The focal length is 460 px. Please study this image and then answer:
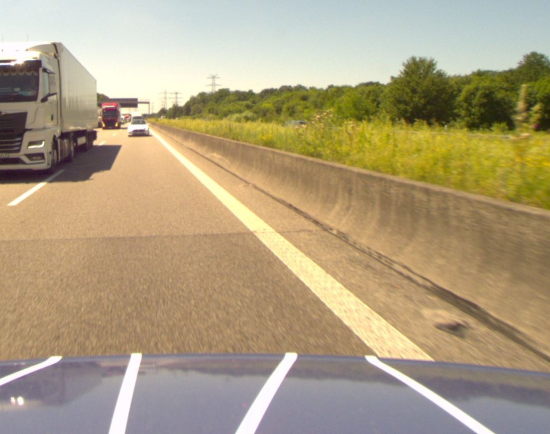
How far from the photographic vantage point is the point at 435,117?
76586mm

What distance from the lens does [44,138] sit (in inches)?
425

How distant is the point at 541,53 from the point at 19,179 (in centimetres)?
9763

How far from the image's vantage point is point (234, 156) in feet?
41.8

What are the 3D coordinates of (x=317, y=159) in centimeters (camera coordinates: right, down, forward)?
(63, -95, 804)

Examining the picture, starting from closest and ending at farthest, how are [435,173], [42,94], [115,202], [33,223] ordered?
[435,173] < [33,223] < [115,202] < [42,94]

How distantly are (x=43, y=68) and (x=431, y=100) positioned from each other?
72.1m

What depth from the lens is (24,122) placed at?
1040 cm

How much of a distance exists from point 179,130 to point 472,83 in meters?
67.2

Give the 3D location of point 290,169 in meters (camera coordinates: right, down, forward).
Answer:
(0.20, -0.81, 8.36)

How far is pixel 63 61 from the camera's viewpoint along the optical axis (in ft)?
43.4

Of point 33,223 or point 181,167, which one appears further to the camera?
point 181,167

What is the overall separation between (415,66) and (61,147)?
228ft

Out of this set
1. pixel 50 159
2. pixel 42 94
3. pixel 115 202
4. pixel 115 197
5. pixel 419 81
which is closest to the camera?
pixel 115 202

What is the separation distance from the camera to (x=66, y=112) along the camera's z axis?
44.6ft

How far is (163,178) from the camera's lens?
1149 cm

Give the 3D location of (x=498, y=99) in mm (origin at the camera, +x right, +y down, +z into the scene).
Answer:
(33804, -19383, 84263)

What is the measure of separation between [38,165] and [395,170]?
28.4 ft

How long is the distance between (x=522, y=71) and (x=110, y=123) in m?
72.8

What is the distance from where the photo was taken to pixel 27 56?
12422 millimetres

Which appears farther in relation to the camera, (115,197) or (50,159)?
(50,159)

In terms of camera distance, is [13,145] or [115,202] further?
[13,145]

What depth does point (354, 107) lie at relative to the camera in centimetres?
6314
